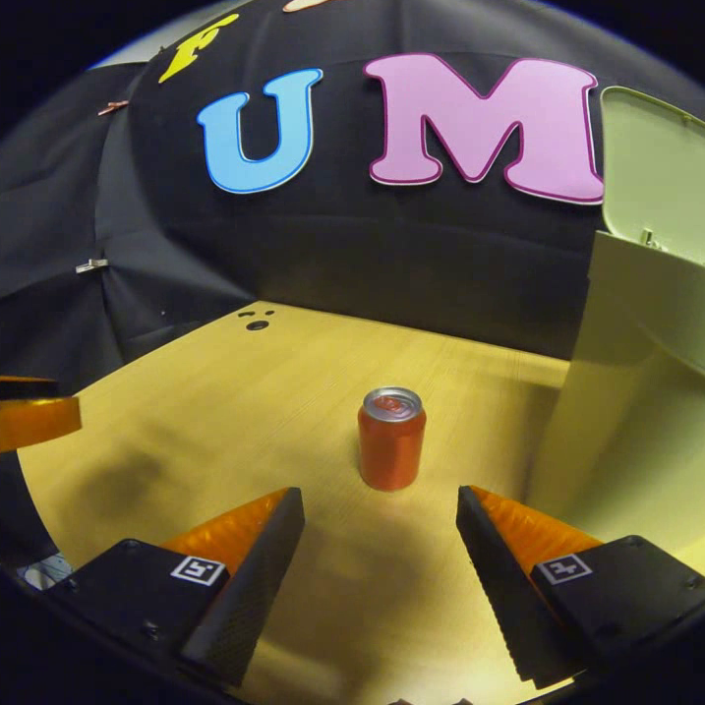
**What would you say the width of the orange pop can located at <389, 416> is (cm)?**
Roughly 5.7 cm.

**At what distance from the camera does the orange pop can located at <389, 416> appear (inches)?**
It's roughly 10.7 in from the lens.

